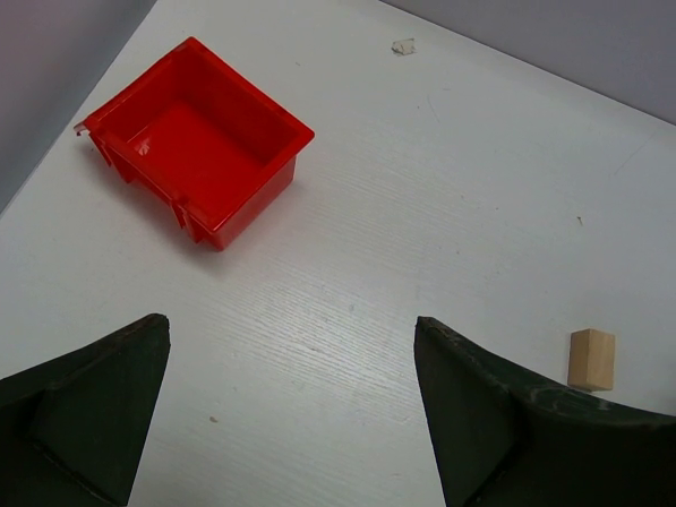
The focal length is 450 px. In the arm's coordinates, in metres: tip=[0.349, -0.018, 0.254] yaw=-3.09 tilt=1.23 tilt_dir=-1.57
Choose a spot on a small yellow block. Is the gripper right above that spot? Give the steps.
Small yellow block: at (591, 345)
Spot straight below the gripper: (259, 391)
Offset right in the image ≈ 0.289 m
Offset up in the image ≈ 0.040 m
Image right, in the arm's axes = (cos(yaw), sin(yaw)) = (cos(-3.09), sin(-3.09)) = (-0.999, -0.052)
Image up, in the arm's axes = (-sin(yaw), cos(yaw)) = (0.052, -0.999)
Move = offset right * image right + offset up * image up = 0.289 * (-0.999, -0.052) + 0.040 * (0.052, -0.999) = (-0.287, -0.055) m
Target = tip + move = (0.349, -0.018) + (-0.287, -0.055) = (0.062, -0.073) m
Length of the move = sqrt((-0.287)^2 + (-0.055)^2) = 0.292 m
Lined up (within 0.02 m)? 0.292 >= 0.02, so no
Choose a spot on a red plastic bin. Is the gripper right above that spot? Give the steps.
Red plastic bin: at (191, 130)
Spot straight below the gripper: (259, 391)
Offset right in the image ≈ -0.076 m
Offset up in the image ≈ 0.247 m
Image right, in the arm's axes = (cos(yaw), sin(yaw)) = (cos(-3.09), sin(-3.09)) = (-0.999, -0.052)
Image up, in the arm's axes = (-sin(yaw), cos(yaw)) = (0.052, -0.999)
Move = offset right * image right + offset up * image up = -0.076 * (-0.999, -0.052) + 0.247 * (0.052, -0.999) = (0.089, -0.243) m
Target = tip + move = (0.349, -0.018) + (0.089, -0.243) = (0.438, -0.261) m
Length of the move = sqrt(0.089^2 + (-0.243)^2) = 0.259 m
Lined up (within 0.02 m)? 0.259 >= 0.02, so no
